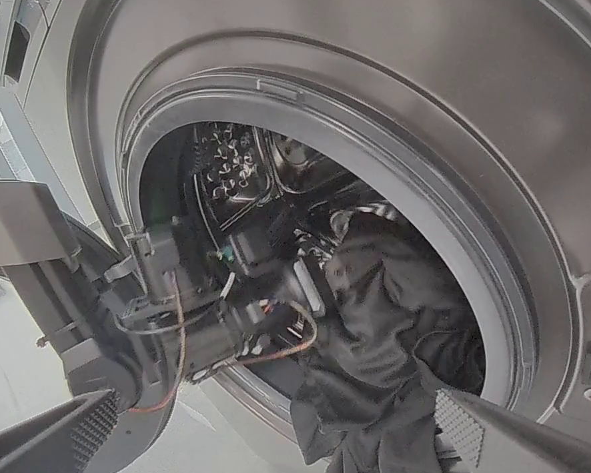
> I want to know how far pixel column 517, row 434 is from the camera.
Approx. 0.067 m.
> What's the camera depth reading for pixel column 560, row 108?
Approx. 0.078 m.
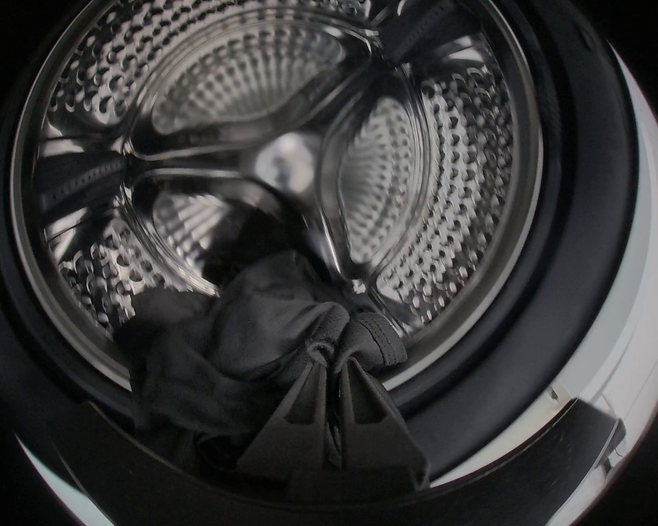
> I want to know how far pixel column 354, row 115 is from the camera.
Approx. 0.198 m.
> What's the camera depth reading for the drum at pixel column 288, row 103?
Approx. 0.171 m.
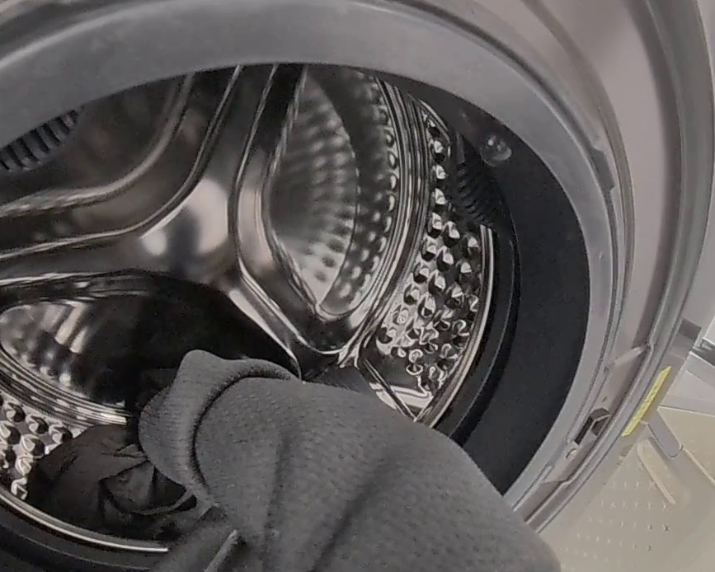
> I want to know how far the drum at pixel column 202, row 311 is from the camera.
Approx. 0.408 m.
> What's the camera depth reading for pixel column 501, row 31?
Approx. 0.096 m.
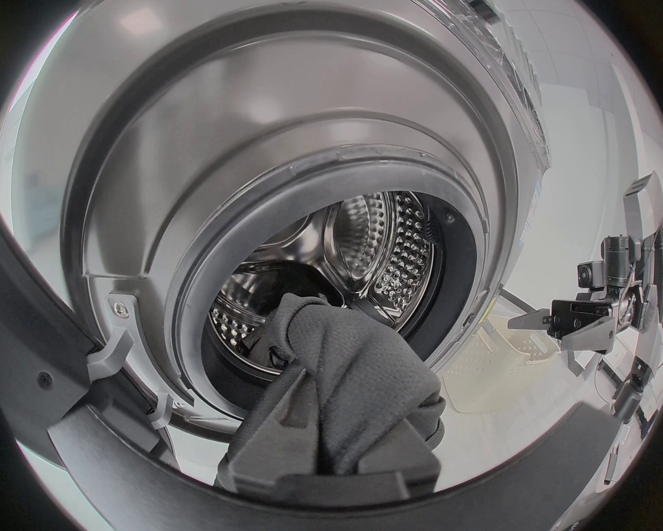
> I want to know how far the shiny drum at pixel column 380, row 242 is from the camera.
Approx. 0.487 m.
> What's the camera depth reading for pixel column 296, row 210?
Approx. 0.074 m.
